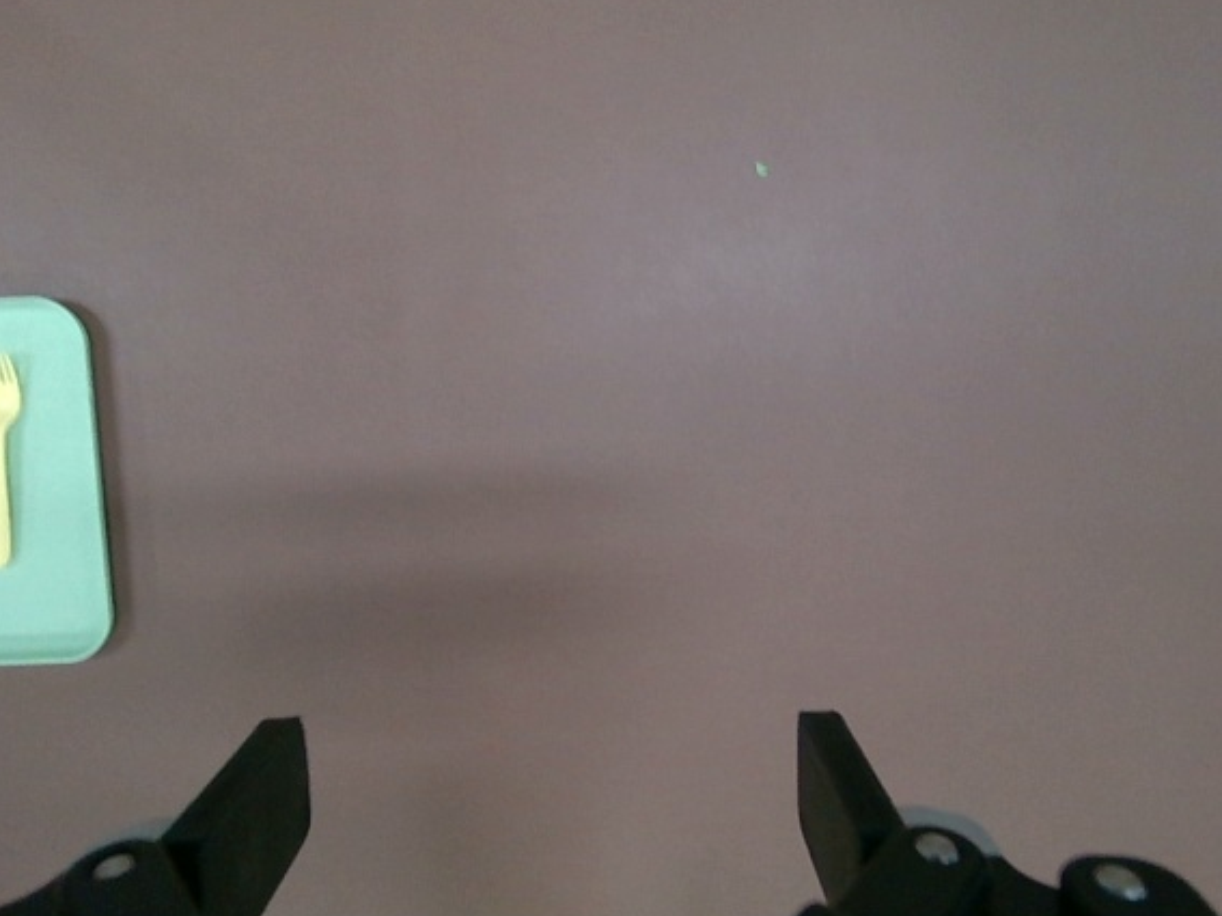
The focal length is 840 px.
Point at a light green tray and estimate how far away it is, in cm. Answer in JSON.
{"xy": [35, 611], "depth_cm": 61.1}
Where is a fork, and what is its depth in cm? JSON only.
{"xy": [3, 399], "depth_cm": 59.5}
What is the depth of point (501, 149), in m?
0.580
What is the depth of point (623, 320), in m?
0.591
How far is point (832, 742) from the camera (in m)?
0.133
